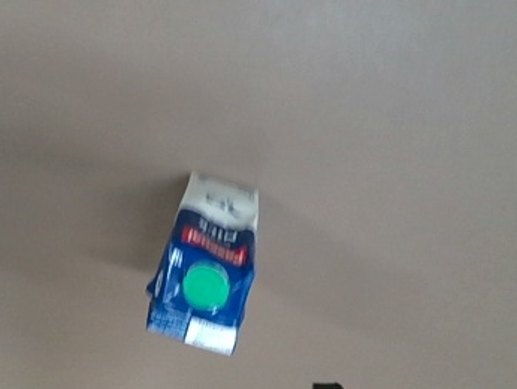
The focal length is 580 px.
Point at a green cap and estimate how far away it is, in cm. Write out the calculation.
Pixel: (203, 279)
Edge pixels: (206, 262), (206, 310)
Span in pixels = 310 - 262 = 48 px
Real span ~ 3.8 cm
Depth = focal length * real span / span in pixels = 580 * 3.8 / 48 = 45.9 cm
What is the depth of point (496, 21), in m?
0.559
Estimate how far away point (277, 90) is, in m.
0.593
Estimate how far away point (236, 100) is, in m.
0.599
